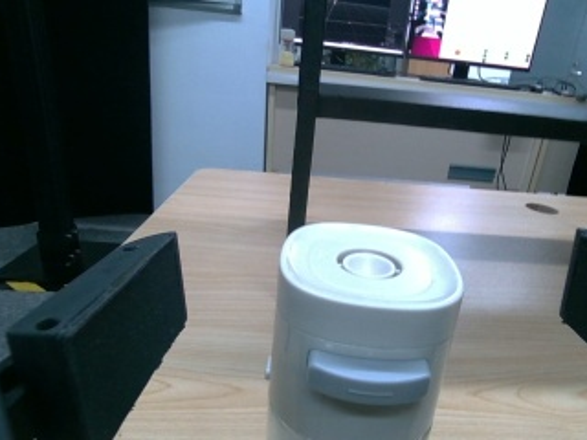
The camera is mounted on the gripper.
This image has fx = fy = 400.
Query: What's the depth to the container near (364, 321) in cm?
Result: 11cm
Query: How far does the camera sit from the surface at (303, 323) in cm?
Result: 11cm
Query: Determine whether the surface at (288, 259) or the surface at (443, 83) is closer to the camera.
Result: the surface at (288, 259)
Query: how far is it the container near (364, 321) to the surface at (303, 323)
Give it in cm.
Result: 2cm
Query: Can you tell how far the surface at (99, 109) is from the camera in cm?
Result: 146cm
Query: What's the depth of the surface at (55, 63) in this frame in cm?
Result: 139cm
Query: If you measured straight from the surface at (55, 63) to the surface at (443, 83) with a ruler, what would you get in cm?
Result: 147cm
